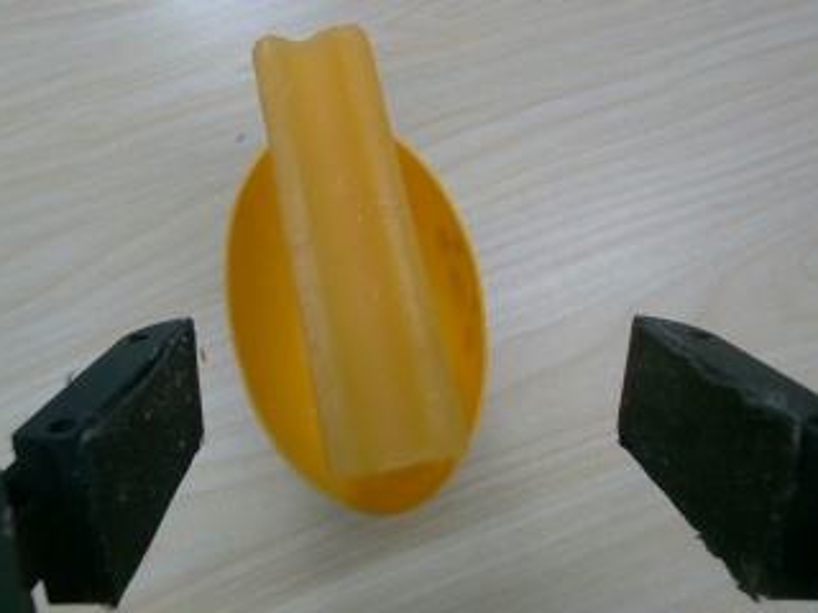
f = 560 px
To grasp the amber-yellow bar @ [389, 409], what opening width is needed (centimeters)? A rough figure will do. About 3 cm.
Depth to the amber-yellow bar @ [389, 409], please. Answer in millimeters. The amber-yellow bar @ [389, 409] sits about 128 mm away.
